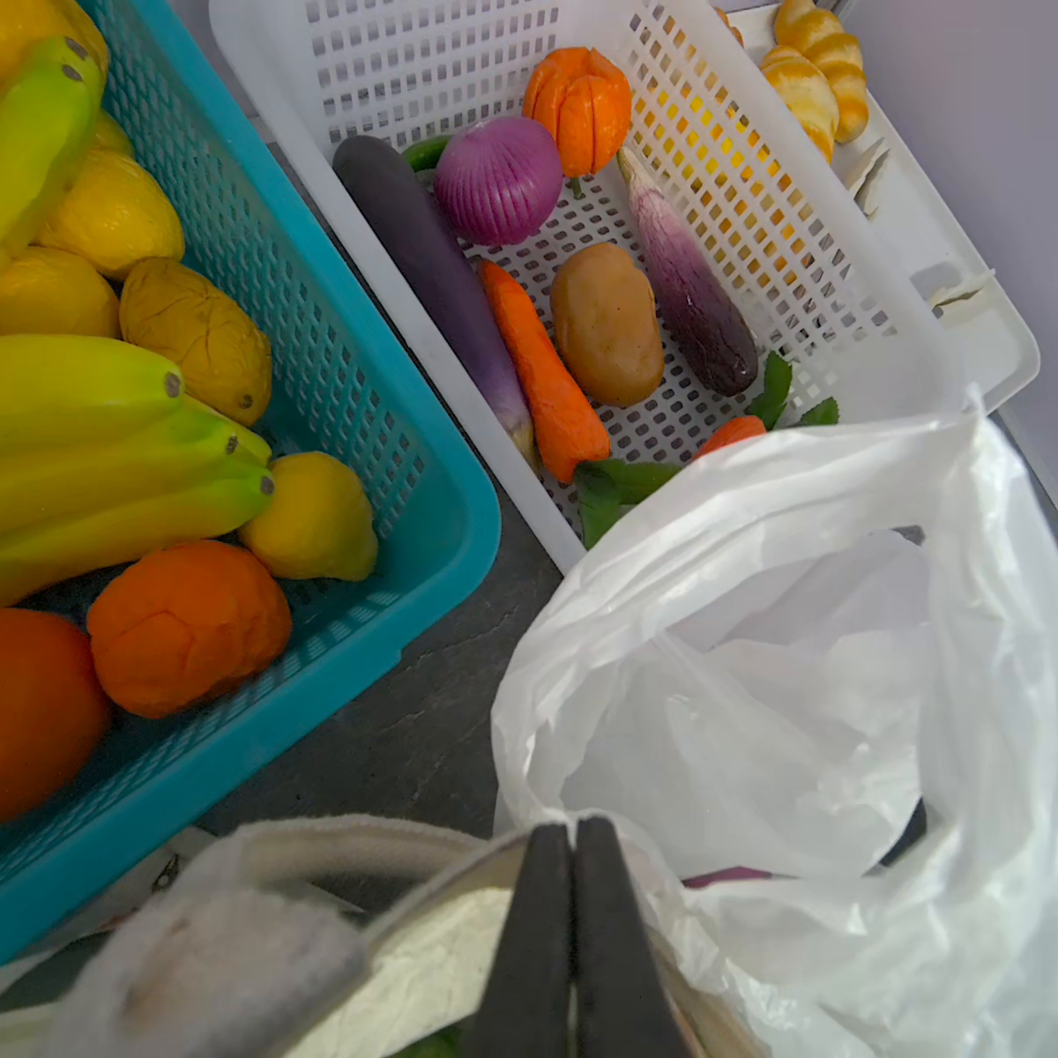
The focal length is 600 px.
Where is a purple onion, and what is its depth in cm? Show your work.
Pixel: (499, 167)
Endpoints: (437, 198), (561, 167)
Apparent size = √((561 - 437)² + (198 - 167)²) = 128 px
Physical size ≈ 7.2 cm
Distance = focal length · physical size / apparent size = 600 · 7.2 / 128 = 33.8 cm
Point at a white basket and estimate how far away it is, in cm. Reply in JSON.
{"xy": [399, 71], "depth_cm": 33.3}
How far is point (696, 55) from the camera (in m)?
0.355
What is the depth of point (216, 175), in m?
0.258
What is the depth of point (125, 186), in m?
0.271
